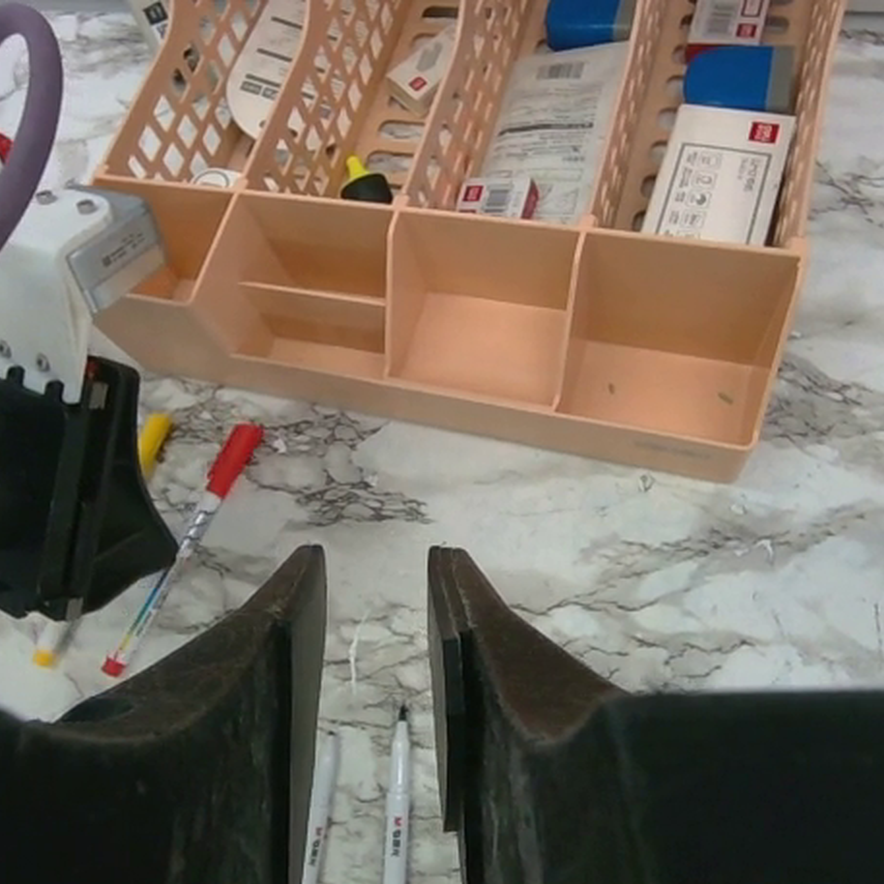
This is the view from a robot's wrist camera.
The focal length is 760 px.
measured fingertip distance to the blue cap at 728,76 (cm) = 37.0
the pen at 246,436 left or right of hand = left
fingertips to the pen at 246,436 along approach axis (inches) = 7.3
